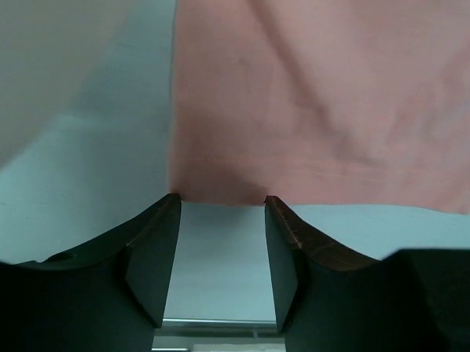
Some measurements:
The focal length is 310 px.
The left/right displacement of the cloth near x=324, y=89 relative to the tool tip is 0.044m to the right.
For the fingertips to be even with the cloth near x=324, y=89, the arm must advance 0.027m.
